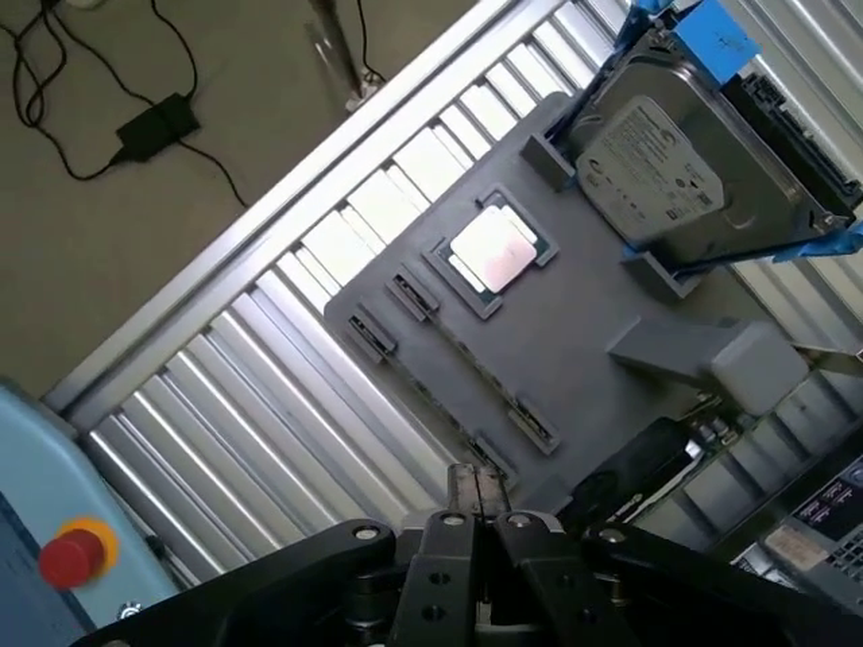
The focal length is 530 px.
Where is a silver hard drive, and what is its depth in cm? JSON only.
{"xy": [689, 147], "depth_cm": 21.2}
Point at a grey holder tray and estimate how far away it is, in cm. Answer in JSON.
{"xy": [568, 337], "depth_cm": 33.4}
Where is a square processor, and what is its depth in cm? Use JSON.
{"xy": [499, 248], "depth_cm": 31.9}
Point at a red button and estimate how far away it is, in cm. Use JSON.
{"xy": [76, 556], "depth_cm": 28.5}
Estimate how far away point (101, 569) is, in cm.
30.3
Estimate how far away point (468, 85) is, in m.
0.339
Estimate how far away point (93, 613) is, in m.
0.304
